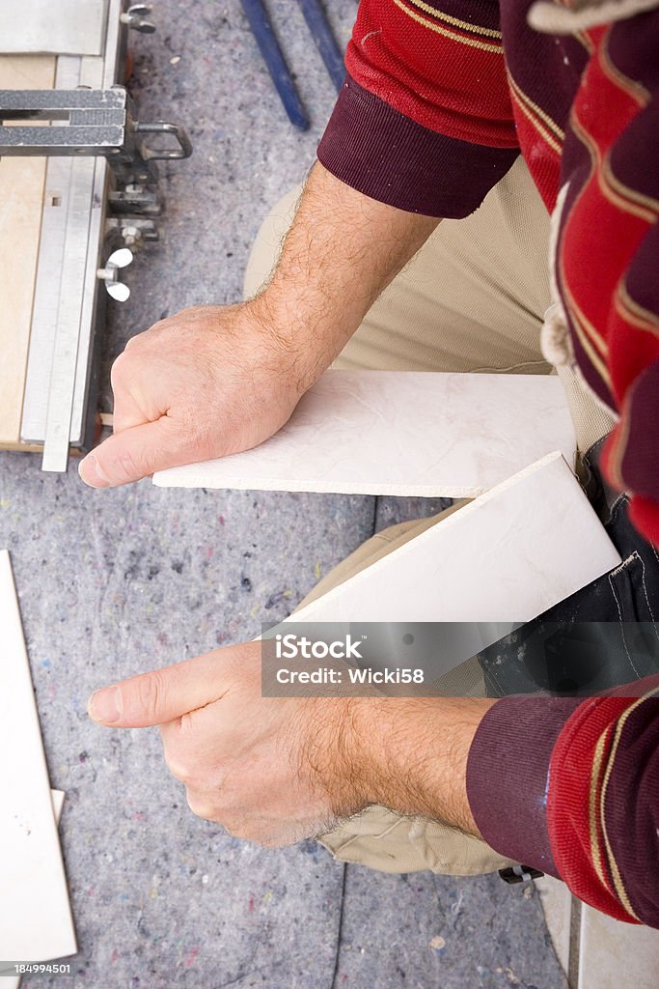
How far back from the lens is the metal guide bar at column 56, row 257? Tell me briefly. Roughly 85.1 cm.
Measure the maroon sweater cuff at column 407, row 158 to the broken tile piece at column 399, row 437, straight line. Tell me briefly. Looks like 15.0 cm.
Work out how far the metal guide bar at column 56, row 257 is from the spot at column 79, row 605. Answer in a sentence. It comes to 25.3 cm.
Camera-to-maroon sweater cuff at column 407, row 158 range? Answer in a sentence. It's about 61.7 cm away.
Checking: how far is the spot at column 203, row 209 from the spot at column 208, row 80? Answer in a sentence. My estimate is 10.9 cm.
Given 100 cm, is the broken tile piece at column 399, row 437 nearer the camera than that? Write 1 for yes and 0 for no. 1
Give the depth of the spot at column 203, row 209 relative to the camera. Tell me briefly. 94.8 cm.
